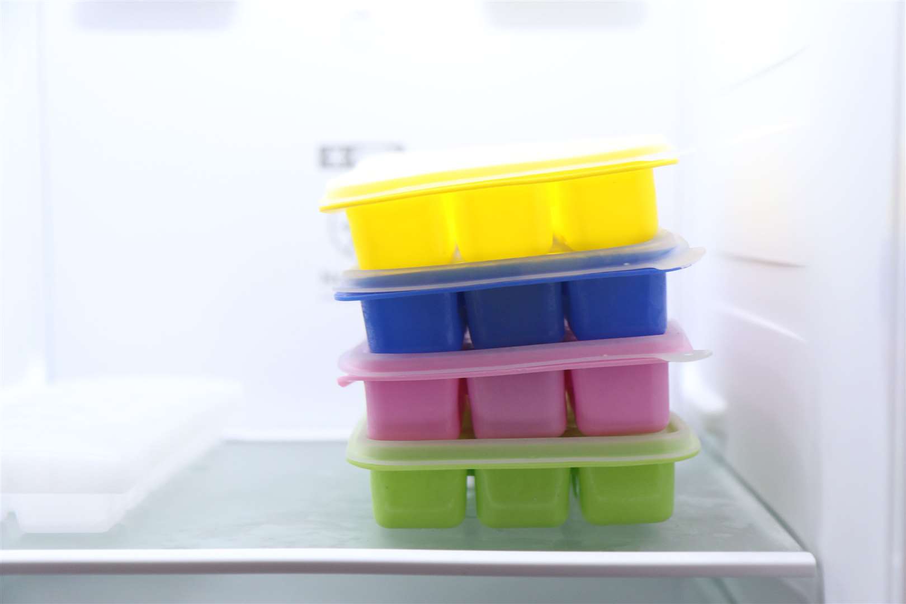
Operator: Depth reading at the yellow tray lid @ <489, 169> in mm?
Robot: It's roughly 384 millimetres from the lens.
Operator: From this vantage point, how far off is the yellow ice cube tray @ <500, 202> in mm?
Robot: 394 millimetres.
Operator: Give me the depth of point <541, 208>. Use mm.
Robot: Depth: 395 millimetres.
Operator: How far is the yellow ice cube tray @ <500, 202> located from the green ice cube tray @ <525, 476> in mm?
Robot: Close to 101 millimetres.
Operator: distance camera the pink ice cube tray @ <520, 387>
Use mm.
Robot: 406 millimetres, roughly.
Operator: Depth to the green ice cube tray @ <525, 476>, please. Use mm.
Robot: I'd say 409 millimetres.
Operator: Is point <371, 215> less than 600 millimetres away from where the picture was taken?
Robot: yes
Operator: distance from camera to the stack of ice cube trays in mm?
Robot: Depth: 406 millimetres.
